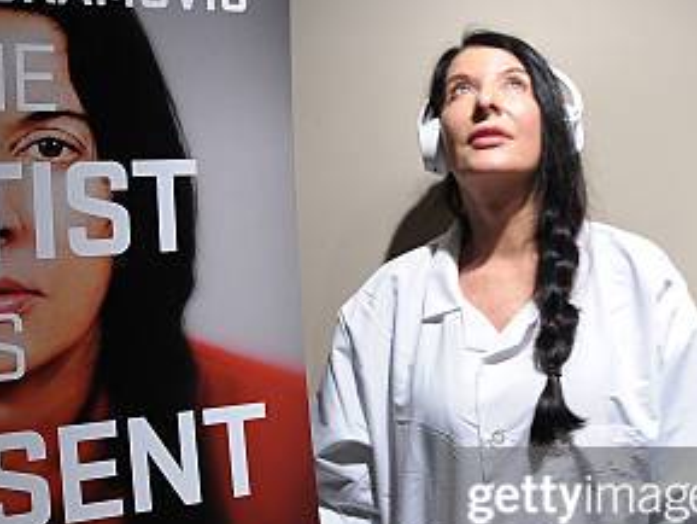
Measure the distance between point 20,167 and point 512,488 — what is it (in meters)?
0.82

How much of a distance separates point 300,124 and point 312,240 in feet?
0.60

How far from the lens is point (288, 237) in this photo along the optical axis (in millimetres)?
1653

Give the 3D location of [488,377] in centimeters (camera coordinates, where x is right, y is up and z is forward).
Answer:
(19, -16, 186)

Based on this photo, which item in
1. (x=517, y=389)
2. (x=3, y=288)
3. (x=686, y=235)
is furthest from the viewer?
(x=686, y=235)

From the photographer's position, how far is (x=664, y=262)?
196 cm

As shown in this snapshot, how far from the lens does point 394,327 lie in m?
1.94

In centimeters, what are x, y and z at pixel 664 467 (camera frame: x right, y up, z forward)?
(44, -29, 189)

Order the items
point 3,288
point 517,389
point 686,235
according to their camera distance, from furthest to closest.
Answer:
1. point 686,235
2. point 517,389
3. point 3,288

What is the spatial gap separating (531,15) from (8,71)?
98 cm

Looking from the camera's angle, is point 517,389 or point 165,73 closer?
point 165,73

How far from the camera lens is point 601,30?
217cm

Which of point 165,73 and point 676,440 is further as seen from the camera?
point 676,440

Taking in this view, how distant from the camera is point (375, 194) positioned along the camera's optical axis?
7.00ft

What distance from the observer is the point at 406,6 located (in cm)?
213

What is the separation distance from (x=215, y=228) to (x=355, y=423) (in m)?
0.45

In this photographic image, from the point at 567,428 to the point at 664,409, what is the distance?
0.16 m

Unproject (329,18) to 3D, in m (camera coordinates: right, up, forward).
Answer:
(-0.03, 0.38, 2.11)

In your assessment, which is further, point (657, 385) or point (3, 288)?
point (657, 385)

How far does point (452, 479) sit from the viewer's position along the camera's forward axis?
1874mm

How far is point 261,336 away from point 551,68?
2.10 feet

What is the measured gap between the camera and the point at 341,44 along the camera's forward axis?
6.94ft

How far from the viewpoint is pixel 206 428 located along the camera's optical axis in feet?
5.11
